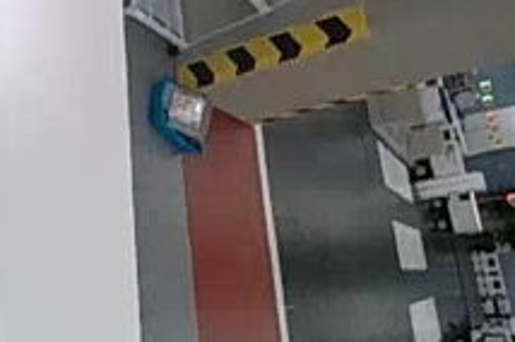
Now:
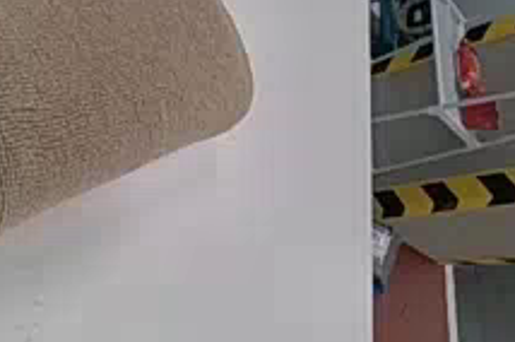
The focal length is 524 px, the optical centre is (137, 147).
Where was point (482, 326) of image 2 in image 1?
[286, 172]
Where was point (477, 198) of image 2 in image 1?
[269, 57]
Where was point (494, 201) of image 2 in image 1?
[282, 57]
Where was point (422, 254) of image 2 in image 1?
[234, 117]
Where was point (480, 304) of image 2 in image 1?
[283, 155]
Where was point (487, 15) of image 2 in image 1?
out of view
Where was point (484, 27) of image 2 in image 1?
out of view
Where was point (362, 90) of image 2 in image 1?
out of view
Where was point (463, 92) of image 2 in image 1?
out of view
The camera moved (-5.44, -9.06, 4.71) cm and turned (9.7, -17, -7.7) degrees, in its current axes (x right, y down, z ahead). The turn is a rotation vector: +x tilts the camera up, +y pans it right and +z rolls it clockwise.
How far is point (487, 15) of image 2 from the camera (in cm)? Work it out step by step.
In image 1: out of view, so can't triangulate
Depth ~ 202.1 cm
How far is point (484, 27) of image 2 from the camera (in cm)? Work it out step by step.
In image 1: out of view, so can't triangulate
Depth ~ 200.6 cm
